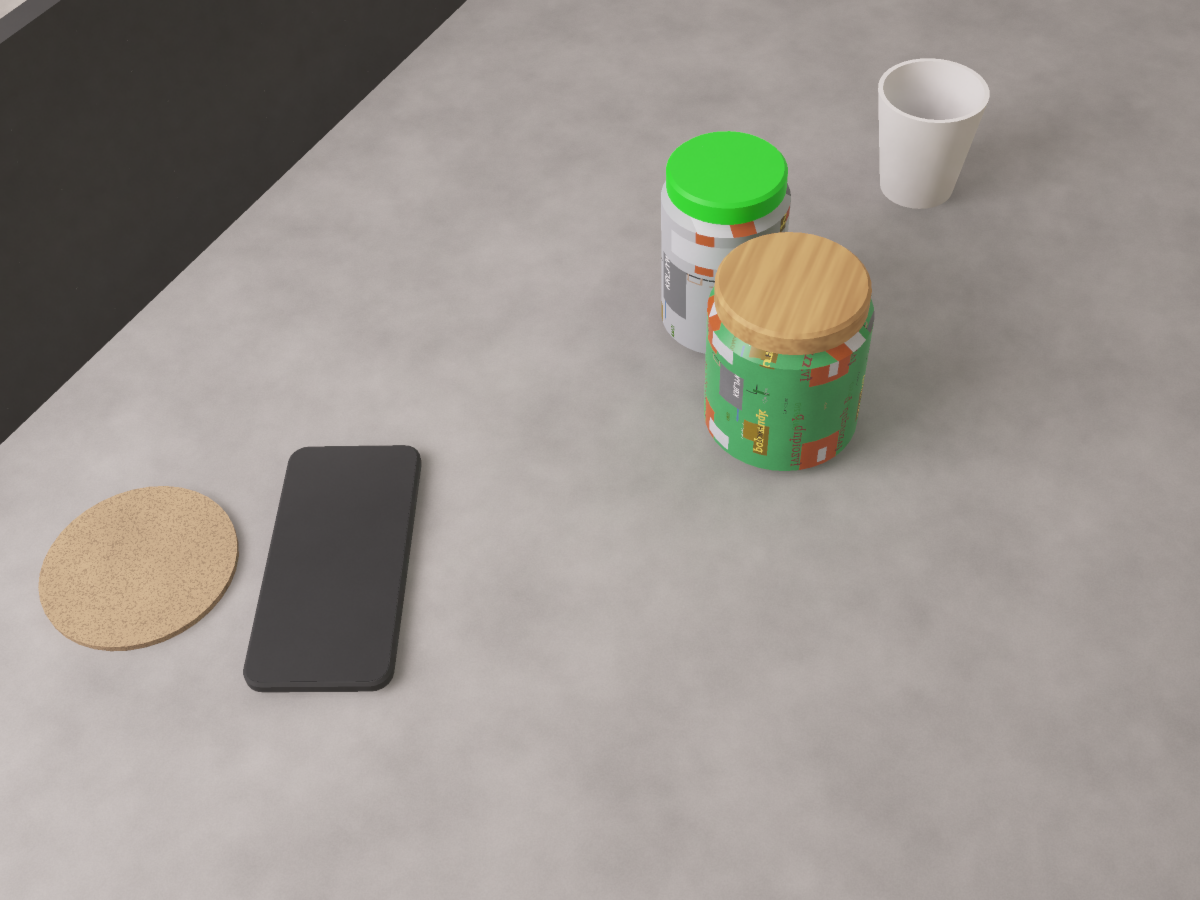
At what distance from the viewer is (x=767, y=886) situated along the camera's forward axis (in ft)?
1.889

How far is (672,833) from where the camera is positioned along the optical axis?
59.3 cm

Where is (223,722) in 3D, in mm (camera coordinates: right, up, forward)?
(-183, -133, 639)

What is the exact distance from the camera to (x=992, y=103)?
3.059 feet

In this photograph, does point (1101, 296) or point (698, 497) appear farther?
point (1101, 296)

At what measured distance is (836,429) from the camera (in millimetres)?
704

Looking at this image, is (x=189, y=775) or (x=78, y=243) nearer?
(x=189, y=775)

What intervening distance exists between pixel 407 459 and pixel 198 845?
0.761 feet

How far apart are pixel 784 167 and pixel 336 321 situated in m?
0.293

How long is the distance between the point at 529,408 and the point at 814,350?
0.611ft

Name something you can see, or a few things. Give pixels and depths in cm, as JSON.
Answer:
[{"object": "phone", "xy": [336, 571], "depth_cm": 68.4}, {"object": "coaster", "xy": [138, 568], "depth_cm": 69.5}]

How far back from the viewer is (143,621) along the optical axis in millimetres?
673

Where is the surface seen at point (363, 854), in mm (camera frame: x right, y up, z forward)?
(-107, -183, 593)

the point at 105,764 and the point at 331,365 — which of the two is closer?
the point at 105,764

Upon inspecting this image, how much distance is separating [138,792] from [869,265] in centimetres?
52.1

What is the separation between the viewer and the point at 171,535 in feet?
2.324

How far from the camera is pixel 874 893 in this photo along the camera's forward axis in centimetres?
57.2

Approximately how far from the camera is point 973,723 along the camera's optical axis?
62.2 centimetres
